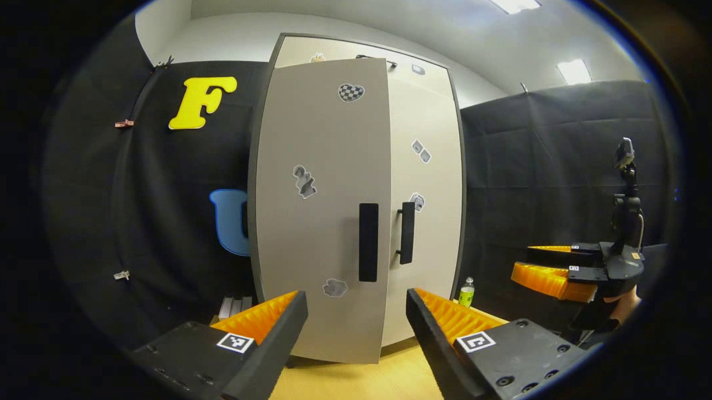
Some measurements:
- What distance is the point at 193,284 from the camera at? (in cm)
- 67.6 cm
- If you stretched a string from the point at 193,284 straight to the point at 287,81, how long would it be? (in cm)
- 98.3 cm
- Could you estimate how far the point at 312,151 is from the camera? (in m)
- 0.342 m
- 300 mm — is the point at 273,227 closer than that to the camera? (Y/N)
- N
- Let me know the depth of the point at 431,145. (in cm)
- 47.2 cm
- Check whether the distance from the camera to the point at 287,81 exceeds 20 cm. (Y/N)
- Y
